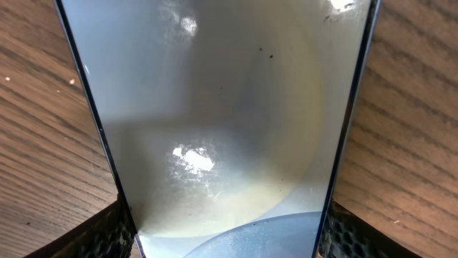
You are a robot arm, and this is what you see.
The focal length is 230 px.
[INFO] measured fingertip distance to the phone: 56 mm
